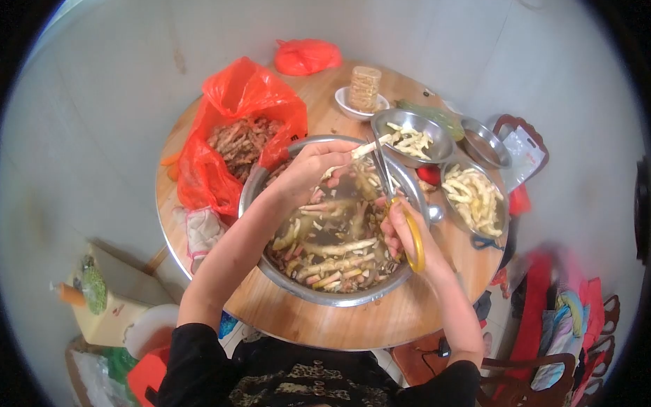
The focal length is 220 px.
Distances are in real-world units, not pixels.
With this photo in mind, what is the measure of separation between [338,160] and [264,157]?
197 mm

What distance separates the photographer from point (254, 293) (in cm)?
39.4

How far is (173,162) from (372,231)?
1.816 ft

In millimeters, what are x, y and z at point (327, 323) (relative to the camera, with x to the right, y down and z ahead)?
(4, 238, 382)

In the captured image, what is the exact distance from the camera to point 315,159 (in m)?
0.29

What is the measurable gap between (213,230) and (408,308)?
0.46 meters

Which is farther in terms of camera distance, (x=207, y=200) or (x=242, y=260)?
(x=207, y=200)

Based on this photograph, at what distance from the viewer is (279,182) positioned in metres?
0.29

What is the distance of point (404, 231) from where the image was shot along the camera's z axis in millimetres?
275

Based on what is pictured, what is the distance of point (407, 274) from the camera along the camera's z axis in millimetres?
339

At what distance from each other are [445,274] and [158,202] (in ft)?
2.30

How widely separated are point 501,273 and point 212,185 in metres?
1.79

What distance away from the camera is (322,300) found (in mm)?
311

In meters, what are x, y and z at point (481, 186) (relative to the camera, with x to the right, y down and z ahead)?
(0.408, -0.047, 0.455)

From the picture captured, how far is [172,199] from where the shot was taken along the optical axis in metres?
0.49

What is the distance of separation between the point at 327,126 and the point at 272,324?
1.942 feet

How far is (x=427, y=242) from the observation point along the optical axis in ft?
0.92

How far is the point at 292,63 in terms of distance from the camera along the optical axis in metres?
0.82

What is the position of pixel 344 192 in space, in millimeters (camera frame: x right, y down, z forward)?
(40, -23, 448)
